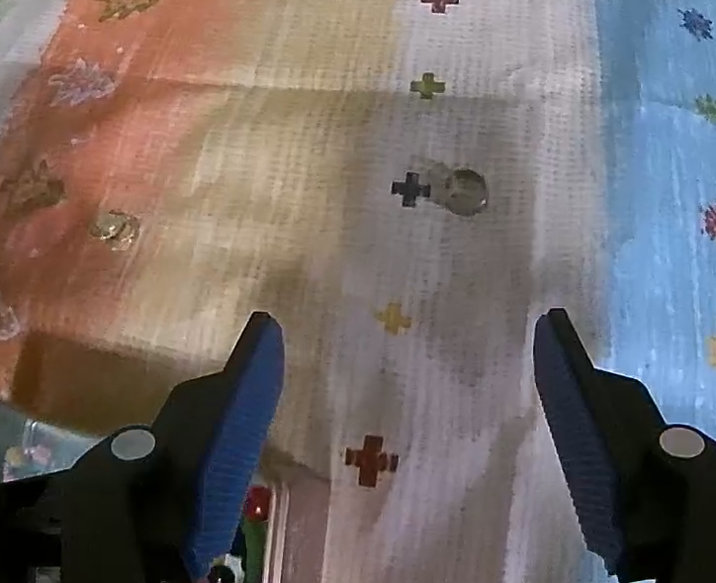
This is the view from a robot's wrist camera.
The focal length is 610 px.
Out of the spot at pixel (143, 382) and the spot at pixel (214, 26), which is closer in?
The spot at pixel (143, 382).
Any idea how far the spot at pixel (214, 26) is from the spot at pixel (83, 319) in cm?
17.1 centimeters.
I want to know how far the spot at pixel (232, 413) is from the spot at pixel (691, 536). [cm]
7.0 centimeters.
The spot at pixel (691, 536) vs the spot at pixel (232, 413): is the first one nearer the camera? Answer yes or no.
Yes.
